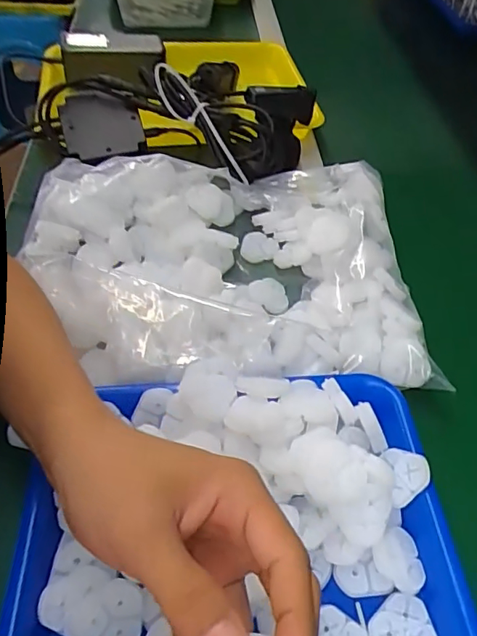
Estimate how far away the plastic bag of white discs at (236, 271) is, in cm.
46.2
